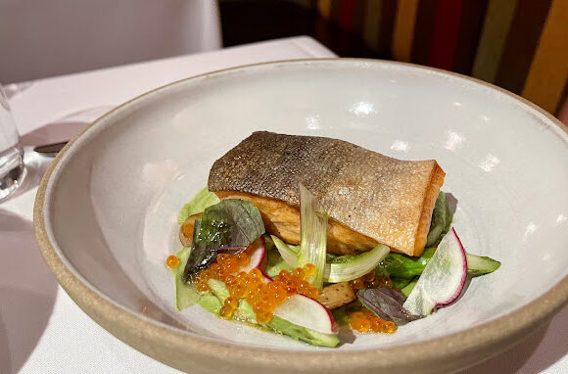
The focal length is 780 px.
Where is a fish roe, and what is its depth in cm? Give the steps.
Position in the image: (255, 285)
Edge pixels: (195, 278), (318, 292)
Size in the image = √((318 − 195)² + (292 − 278)²) = 124 px
Real size ≈ 5.7 cm
Distance = focal length × real size ÷ size in the image = 780 × 5.7 ÷ 124 = 35.9 cm
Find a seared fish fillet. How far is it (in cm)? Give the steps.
Position in the image: (337, 186)
Edge pixels: (213, 164), (431, 211)
Size in the image = √((431 − 213)² + (211 − 164)²) = 223 px
Real size ≈ 11.3 cm
Distance = focal length × real size ÷ size in the image = 780 × 11.3 ÷ 223 = 39.5 cm
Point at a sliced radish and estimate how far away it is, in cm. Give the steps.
Position in the image: (440, 277)
Edge pixels: (418, 314), (460, 241)
Size in the image = √((460 − 418)² + (314 − 241)²) = 84 px
Real size ≈ 3.8 cm
Distance = focal length × real size ÷ size in the image = 780 × 3.8 ÷ 84 = 35.3 cm
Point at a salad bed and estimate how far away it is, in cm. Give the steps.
Position in the image: (310, 272)
Edge pixels: (166, 260), (496, 269)
Size in the image = √((496 − 166)² + (269 − 260)²) = 330 px
Real size ≈ 15.4 cm
Distance = focal length × real size ÷ size in the image = 780 × 15.4 ÷ 330 = 36.4 cm
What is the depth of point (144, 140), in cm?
43.3
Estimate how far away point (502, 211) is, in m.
0.387
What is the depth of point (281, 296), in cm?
34.7
